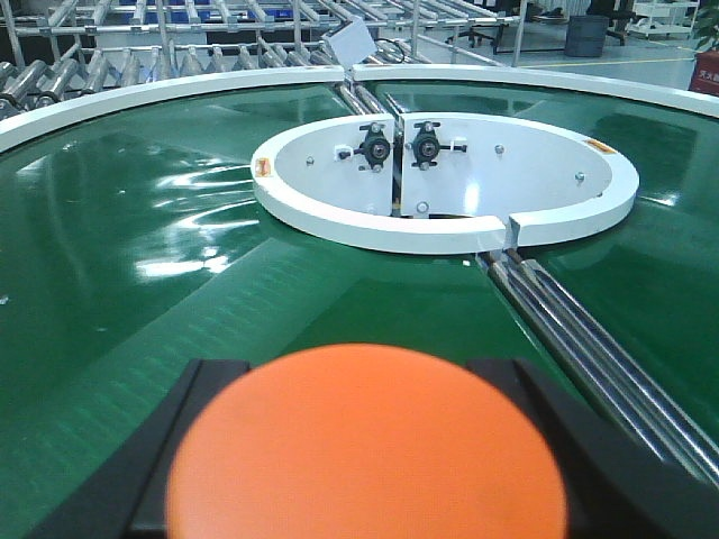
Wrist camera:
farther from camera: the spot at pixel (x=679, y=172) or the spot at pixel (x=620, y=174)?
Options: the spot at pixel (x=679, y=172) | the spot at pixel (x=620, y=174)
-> the spot at pixel (x=679, y=172)
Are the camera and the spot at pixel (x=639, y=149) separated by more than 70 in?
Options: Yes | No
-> No
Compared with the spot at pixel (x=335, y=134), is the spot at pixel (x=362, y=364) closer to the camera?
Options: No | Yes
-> Yes
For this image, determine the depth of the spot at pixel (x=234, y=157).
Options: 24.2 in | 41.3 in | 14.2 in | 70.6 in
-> 41.3 in
